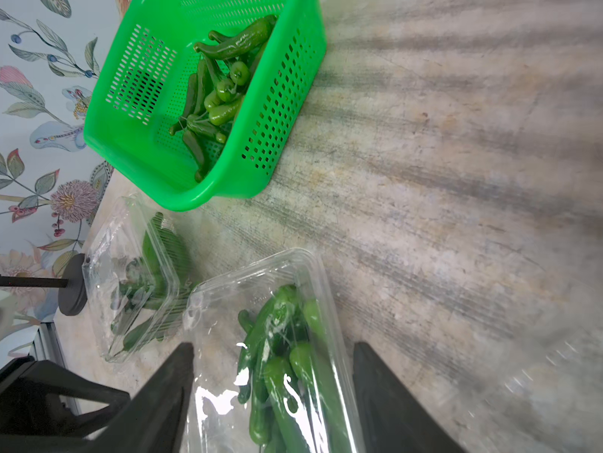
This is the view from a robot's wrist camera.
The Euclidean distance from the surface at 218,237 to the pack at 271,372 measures 17 cm.
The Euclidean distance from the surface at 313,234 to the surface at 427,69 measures 16 cm.
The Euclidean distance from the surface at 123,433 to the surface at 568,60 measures 29 cm.
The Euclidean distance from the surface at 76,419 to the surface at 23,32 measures 56 cm.
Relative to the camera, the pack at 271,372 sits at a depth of 18 cm.
